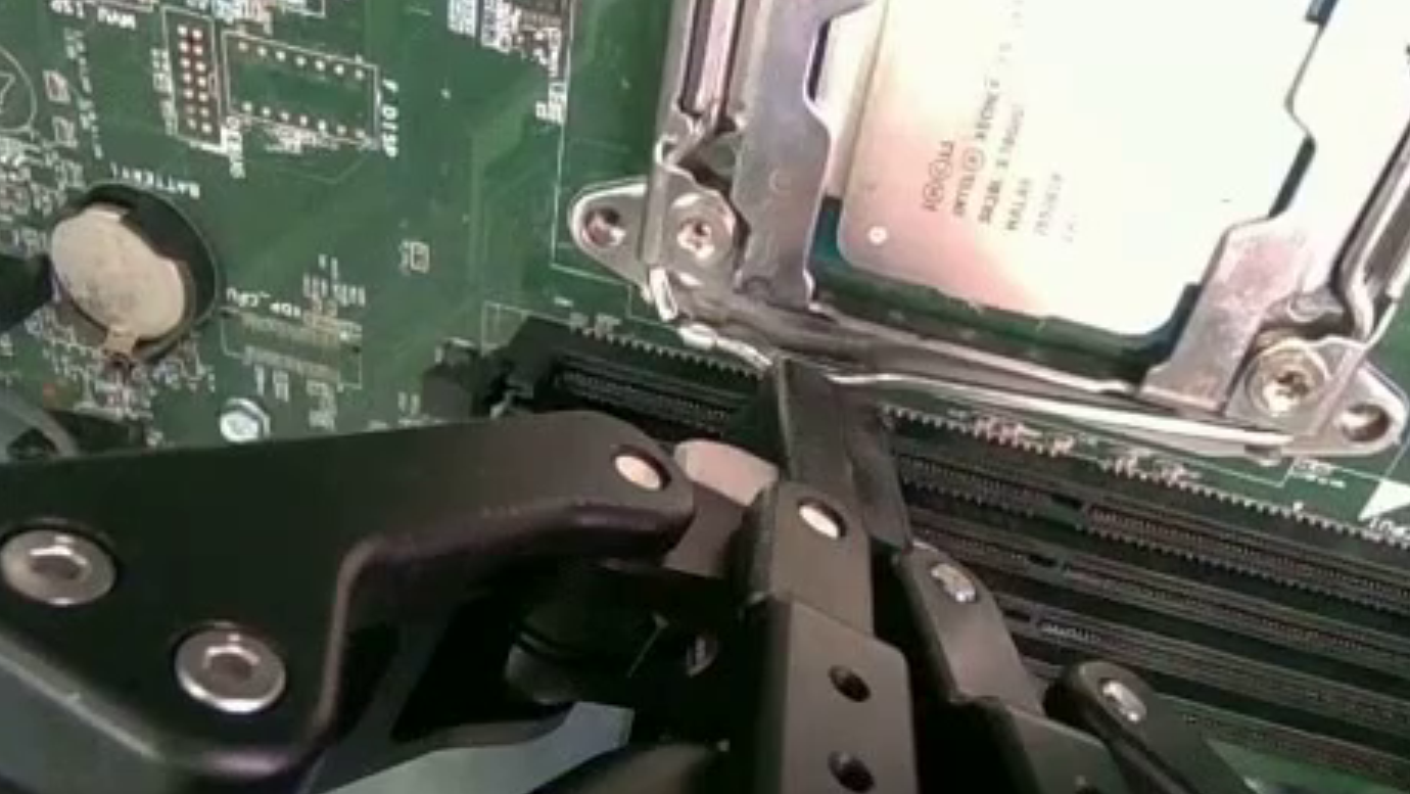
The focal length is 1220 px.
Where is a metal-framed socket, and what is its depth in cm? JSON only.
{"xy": [746, 47], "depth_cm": 13.0}
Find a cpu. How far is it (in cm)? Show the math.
Pixel: (1098, 93)
Edges: (877, 58), (1292, 154)
Span in pixels = √((1292 − 877)² + (154 − 58)²) = 426 px
True span ≈ 4.4 cm
Distance from the camera = focal length × true span ÷ span in pixels = 1220 × 4.4 ÷ 426 = 12.6 cm
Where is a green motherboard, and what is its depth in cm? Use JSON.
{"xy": [301, 47], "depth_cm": 14.7}
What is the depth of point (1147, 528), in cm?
16.2
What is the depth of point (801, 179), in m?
0.136
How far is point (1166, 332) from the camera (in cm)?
13.8
